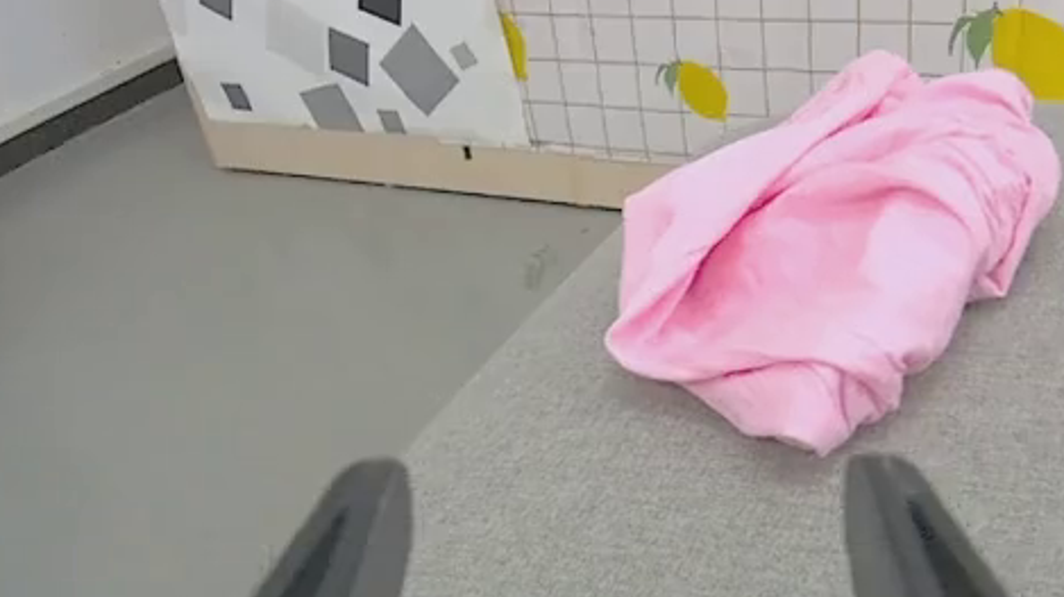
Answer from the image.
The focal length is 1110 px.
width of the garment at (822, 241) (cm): 16.9
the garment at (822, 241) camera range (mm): 389
